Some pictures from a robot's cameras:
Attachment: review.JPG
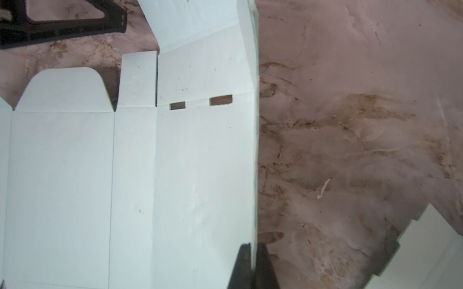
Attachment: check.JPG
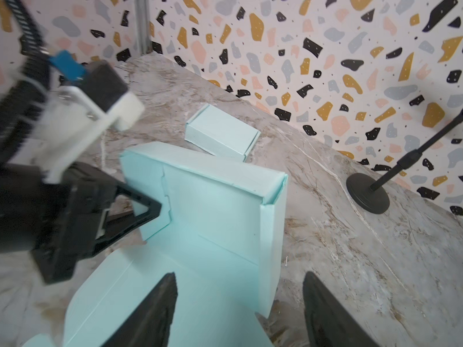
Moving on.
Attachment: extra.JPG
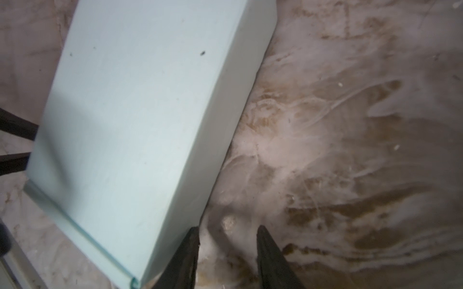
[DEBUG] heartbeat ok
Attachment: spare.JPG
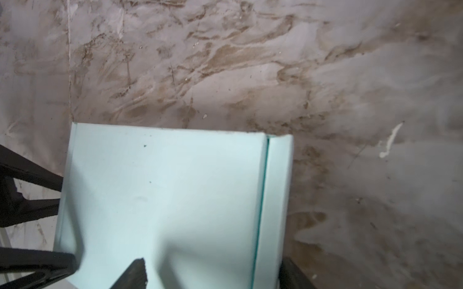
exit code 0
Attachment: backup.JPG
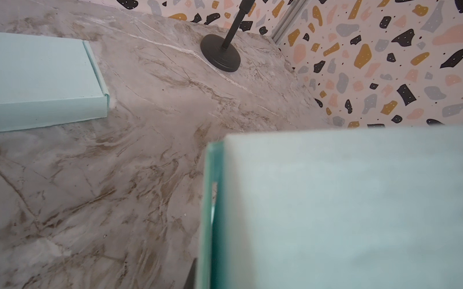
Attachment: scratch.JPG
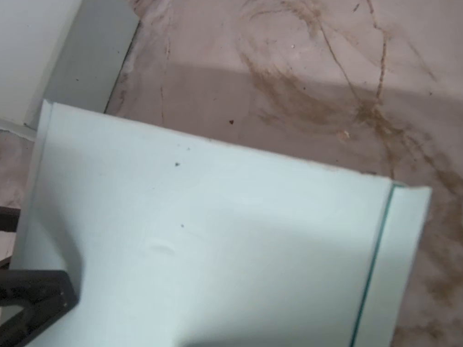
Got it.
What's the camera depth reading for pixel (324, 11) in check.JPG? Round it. 45 cm or so.
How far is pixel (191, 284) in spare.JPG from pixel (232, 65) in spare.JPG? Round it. About 13 cm apart.
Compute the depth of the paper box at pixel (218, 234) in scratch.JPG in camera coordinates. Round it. 9 cm or so.
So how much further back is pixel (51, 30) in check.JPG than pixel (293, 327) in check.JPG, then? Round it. Roughly 18 cm.
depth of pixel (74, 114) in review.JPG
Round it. I'd say 20 cm.
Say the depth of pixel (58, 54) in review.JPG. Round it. Looks like 23 cm.
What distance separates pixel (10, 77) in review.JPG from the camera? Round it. About 24 cm from the camera.
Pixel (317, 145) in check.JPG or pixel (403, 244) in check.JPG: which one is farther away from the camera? Pixel (317, 145) in check.JPG, I'd say.
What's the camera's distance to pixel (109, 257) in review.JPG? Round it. It's 18 cm away.
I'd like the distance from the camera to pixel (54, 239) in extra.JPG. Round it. Its depth is about 15 cm.
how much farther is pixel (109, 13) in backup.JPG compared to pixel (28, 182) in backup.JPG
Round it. Just about 20 cm.
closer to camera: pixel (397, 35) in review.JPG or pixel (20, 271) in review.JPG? It's pixel (397, 35) in review.JPG.
